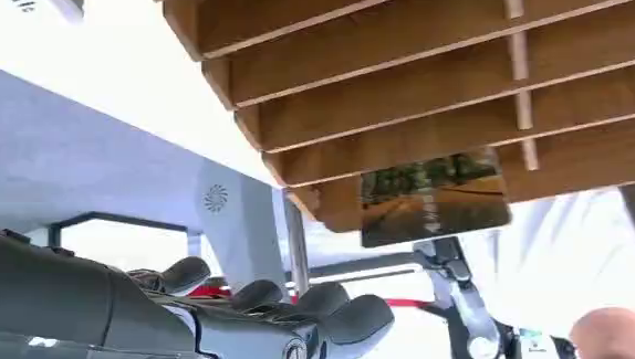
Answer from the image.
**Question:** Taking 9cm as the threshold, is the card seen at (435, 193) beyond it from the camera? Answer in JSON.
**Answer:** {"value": true}

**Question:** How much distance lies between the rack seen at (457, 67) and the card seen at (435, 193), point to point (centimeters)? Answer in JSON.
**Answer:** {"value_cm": 4.9}

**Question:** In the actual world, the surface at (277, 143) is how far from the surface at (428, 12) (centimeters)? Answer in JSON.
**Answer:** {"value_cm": 7.6}

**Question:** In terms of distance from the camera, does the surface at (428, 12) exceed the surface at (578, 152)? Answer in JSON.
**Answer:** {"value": false}

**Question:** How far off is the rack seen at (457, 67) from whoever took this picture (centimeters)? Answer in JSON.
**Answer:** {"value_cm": 18.3}

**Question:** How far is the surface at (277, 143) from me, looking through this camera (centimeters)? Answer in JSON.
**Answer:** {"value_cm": 19.9}

